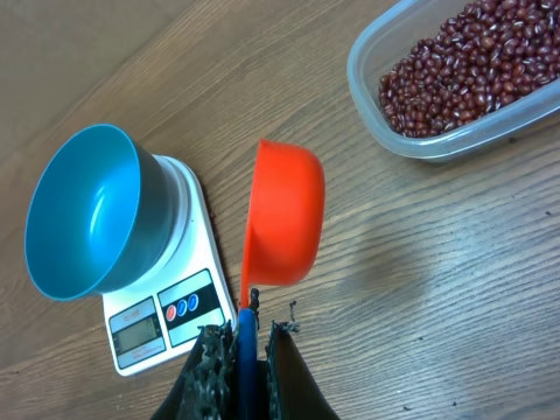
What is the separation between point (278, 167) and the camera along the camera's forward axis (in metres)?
0.126

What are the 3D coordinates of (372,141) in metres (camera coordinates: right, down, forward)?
(0.080, -0.059, 0.333)

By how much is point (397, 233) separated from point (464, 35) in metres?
0.149

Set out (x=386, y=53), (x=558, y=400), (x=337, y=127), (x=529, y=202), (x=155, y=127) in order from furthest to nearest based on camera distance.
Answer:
(x=155, y=127) > (x=337, y=127) > (x=386, y=53) > (x=529, y=202) > (x=558, y=400)

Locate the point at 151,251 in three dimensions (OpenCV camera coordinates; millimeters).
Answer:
(-115, 37, 332)

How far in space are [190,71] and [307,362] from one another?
36.7 centimetres

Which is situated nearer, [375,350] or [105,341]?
[375,350]

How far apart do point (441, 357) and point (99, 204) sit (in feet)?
1.196

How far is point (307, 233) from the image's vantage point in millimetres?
122

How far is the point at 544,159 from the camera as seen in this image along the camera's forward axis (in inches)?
10.62

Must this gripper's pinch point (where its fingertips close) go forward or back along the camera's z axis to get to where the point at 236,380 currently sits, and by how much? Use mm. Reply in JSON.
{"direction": "back", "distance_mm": 30}

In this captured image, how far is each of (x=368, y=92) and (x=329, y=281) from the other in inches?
5.95

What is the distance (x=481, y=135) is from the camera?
228mm

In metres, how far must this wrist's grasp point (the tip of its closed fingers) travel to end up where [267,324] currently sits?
0.248

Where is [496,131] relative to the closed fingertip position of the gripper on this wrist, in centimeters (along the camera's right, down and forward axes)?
(13.0, -8.0, 13.0)

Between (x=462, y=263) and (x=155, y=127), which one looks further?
(x=155, y=127)

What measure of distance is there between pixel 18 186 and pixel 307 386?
0.709m

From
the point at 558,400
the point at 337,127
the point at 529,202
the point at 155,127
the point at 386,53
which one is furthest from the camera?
the point at 155,127

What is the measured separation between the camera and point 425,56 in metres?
0.285

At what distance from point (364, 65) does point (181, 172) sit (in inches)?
8.35

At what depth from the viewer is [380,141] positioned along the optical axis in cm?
25.5

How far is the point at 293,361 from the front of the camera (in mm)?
74

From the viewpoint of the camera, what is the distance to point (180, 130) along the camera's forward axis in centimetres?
45.3

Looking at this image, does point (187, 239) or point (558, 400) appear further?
point (187, 239)

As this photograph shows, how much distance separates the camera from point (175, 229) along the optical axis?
36.0 centimetres

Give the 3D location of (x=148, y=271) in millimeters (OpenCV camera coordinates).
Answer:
(-125, 58, 354)

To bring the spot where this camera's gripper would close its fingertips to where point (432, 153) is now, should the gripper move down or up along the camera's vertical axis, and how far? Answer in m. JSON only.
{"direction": "up", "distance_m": 0.069}
